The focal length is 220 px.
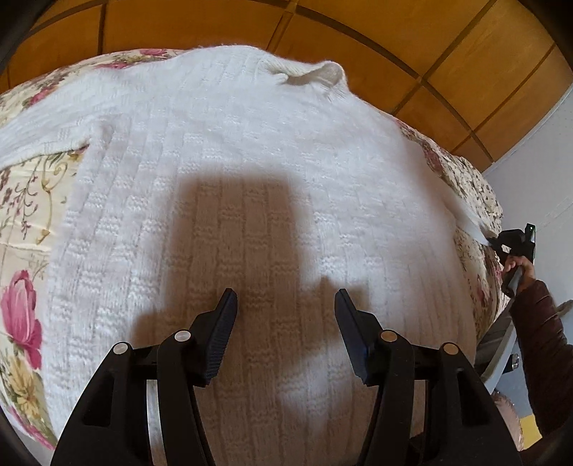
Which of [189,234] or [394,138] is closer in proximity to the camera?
[189,234]

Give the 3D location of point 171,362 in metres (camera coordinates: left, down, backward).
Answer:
(0.038, 0.041, -0.058)

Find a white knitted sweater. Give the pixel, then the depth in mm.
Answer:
(251, 151), 177 mm

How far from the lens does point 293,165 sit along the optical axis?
0.609 ft

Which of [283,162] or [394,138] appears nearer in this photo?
[283,162]

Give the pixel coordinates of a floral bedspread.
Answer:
(25, 201)

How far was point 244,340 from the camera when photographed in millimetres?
110

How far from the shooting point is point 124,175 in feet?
0.415

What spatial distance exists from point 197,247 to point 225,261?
19mm

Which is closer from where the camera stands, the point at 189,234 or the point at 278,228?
the point at 189,234

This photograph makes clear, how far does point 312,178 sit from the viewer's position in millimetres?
185

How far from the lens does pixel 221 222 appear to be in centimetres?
13.8

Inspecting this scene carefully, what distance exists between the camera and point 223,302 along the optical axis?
9.9 centimetres

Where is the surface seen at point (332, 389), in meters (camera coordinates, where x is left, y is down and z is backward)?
(-0.029, 0.092, -0.110)

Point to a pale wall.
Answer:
(530, 194)

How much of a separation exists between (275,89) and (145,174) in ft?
0.642

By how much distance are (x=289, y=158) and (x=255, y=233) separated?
8.6 cm

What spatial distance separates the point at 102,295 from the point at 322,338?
13.4 cm

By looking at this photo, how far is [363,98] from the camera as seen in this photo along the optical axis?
1.560ft

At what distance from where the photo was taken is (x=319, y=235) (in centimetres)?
15.8
